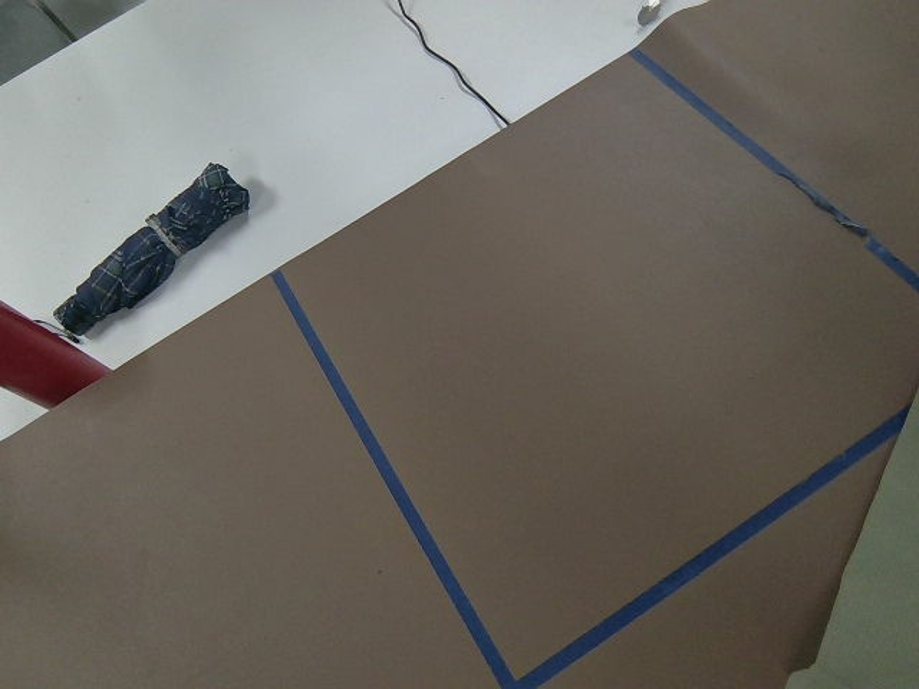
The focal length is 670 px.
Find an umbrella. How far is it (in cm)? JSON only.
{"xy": [138, 266], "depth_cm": 73.6}
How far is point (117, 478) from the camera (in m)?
0.549
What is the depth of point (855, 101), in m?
0.569
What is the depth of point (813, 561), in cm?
42.4
